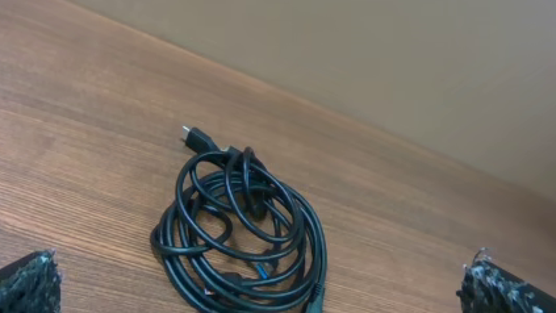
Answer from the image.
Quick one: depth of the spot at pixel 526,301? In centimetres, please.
About 7.8 cm.
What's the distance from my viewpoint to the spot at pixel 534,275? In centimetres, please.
I'd estimate 53.8 cm.
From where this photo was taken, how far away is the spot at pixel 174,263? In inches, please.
Estimated at 11.5 in.
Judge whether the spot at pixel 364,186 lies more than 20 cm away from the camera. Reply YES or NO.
YES
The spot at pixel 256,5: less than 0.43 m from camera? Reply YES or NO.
NO
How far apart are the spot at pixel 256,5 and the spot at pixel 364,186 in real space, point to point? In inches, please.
About 11.0 in.
